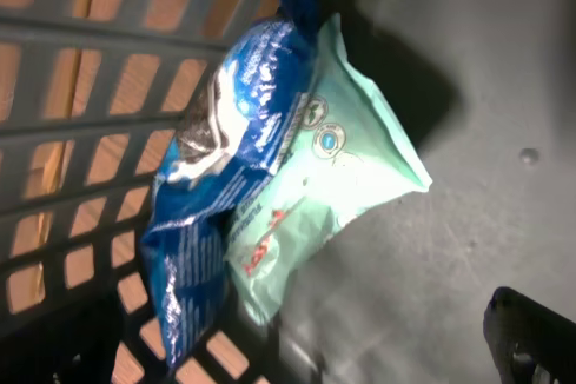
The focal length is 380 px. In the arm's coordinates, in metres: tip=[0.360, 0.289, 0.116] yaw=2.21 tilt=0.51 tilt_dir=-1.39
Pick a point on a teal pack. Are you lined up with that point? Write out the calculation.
Teal pack: pixel (351, 167)
Going straight down, the gripper lands at: (389, 204)
Gap right in the picture ≈ -0.006 m
Gap up in the picture ≈ 0.024 m
Picture right, in the arm's axes = (cos(yaw), sin(yaw)) = (cos(2.21), sin(2.21)) = (-0.597, 0.803)
Picture up, in the arm's axes = (-sin(yaw), cos(yaw)) = (-0.803, -0.597)
Move = gap right × picture right + gap up × picture up = -0.006 × (-0.597, 0.803) + 0.024 × (-0.803, -0.597) = (-0.016, -0.019) m
Goal = tip + move = (0.360, 0.289) + (-0.016, -0.019) = (0.344, 0.270) m
Distance to move = √((-0.016)² + (-0.019)²) = 0.025 m
Lined up (within 0.02 m)? 0.025 ≥ 0.02, so no
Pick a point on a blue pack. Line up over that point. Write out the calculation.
Blue pack: pixel (229, 147)
Going straight down, the gripper lands at: (389, 204)
Gap right in the picture ≈ -0.051 m
Gap up in the picture ≈ 0.029 m
Picture right, in the arm's axes = (cos(yaw), sin(yaw)) = (cos(2.21), sin(2.21)) = (-0.597, 0.803)
Picture up, in the arm's axes = (-sin(yaw), cos(yaw)) = (-0.803, -0.597)
Move = gap right × picture right + gap up × picture up = -0.051 × (-0.597, 0.803) + 0.029 × (-0.803, -0.597) = (0.007, -0.058) m
Goal = tip + move = (0.360, 0.289) + (0.007, -0.058) = (0.367, 0.231) m
Distance to move = √(0.007² + (-0.058)²) = 0.058 m
Already lined up (within 0.02 m)? 0.058 ≥ 0.02, so no
